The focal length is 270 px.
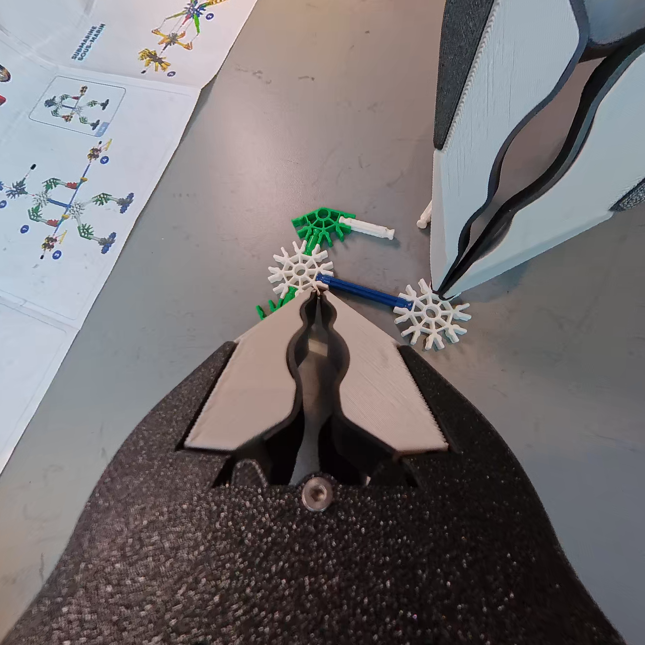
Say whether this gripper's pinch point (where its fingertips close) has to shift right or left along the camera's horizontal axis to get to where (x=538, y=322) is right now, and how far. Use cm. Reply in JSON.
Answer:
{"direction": "right", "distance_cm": 11.1}

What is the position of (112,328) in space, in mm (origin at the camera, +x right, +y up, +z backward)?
(-131, -3, -168)

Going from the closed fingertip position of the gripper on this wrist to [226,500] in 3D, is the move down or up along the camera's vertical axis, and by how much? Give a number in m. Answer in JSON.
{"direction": "down", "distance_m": 0.048}

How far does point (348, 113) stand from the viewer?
182mm

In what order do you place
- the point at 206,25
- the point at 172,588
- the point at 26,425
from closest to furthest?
the point at 172,588
the point at 26,425
the point at 206,25

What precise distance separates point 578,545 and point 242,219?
0.237 meters

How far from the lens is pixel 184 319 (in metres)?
0.164

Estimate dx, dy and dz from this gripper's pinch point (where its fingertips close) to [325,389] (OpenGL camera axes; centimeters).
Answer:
(0.1, -5.1, 0.8)

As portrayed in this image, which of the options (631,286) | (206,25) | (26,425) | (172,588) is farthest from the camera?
(206,25)

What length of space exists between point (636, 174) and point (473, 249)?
0.161ft

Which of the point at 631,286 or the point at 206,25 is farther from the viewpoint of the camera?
the point at 206,25

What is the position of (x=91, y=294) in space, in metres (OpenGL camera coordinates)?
(-0.149, 0.018, -0.175)

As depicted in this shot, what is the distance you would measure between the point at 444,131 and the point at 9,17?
34.8 centimetres

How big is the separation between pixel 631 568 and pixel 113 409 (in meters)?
0.259

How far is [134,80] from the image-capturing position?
212 millimetres

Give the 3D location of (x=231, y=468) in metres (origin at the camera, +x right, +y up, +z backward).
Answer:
(-0.020, -0.033, -0.061)

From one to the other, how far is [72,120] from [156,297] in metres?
0.173

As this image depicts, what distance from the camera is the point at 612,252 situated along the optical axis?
0.466 feet

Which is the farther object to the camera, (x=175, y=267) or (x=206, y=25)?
(x=206, y=25)

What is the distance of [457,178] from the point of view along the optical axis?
0.101m

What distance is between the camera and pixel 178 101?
0.658 ft

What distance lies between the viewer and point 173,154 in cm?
19.3

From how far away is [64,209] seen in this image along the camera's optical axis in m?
0.193

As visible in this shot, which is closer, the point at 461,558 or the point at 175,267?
the point at 461,558

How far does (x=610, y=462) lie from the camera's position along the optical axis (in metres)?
0.122

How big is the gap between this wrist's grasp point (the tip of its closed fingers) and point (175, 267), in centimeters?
9.8

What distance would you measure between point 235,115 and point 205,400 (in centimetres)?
20.9
